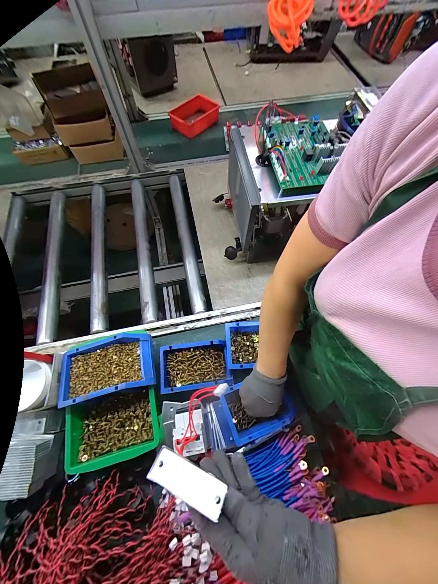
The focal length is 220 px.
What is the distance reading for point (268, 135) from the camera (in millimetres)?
502

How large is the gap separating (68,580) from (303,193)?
77.0 cm

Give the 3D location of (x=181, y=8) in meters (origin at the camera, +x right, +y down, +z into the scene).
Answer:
(-0.092, -0.703, 0.535)

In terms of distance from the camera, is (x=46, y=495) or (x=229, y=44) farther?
(x=229, y=44)

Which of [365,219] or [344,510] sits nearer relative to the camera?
[365,219]

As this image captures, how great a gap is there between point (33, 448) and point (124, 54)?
1.311 meters

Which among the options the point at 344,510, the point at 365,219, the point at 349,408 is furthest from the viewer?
the point at 344,510

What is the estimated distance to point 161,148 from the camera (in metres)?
0.875

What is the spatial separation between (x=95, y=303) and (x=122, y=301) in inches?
28.04

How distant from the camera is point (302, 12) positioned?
492 mm

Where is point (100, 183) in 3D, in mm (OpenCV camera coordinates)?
(-457, -421, 833)

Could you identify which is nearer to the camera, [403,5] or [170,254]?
[403,5]

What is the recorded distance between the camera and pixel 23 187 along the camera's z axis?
0.796 meters

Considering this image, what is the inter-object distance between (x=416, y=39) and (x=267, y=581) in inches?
85.34

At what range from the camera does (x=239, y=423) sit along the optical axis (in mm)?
490

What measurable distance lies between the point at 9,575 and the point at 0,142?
131.6 cm

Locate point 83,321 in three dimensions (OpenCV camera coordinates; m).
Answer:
(-0.790, 0.170, 1.251)

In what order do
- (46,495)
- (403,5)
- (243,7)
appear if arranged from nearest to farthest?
(46,495)
(243,7)
(403,5)

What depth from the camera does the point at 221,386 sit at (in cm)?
33.9

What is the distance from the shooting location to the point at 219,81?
969 millimetres

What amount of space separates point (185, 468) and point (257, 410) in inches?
8.79

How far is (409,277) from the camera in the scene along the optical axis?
168 millimetres

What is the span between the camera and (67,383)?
0.450 m
